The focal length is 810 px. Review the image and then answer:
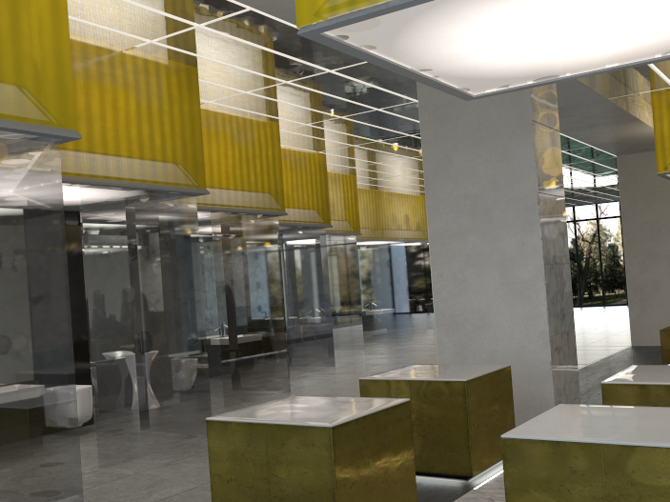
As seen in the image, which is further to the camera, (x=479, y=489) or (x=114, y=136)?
(x=114, y=136)

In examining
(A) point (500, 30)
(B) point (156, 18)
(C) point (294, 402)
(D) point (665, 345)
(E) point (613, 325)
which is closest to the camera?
(A) point (500, 30)

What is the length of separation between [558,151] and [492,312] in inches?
107

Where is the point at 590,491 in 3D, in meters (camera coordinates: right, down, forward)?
(1.63, 1.58, 5.70)

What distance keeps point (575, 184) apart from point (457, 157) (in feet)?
87.5

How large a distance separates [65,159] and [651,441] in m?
7.60

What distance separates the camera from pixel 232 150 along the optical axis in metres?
16.4

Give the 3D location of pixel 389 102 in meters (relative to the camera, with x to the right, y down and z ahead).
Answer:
(1.05, -3.01, 17.16)

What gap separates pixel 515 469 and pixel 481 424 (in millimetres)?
3674

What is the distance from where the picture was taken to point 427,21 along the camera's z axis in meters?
6.21

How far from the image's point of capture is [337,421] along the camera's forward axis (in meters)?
6.79

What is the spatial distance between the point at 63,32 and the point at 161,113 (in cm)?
453

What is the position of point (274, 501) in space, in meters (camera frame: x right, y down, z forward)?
(-0.52, 2.13, 6.87)

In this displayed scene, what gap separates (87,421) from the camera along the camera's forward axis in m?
14.2

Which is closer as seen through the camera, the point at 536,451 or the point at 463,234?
the point at 536,451

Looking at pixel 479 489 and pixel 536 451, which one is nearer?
pixel 536 451

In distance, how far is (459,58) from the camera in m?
7.38

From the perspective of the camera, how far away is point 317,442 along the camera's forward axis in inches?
263

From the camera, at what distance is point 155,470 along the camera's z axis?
10.3 m

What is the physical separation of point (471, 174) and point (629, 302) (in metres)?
14.0

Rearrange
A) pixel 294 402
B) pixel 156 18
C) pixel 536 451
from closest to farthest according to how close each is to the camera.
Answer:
pixel 536 451
pixel 294 402
pixel 156 18

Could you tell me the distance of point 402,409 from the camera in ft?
25.6

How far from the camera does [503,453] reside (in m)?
5.96
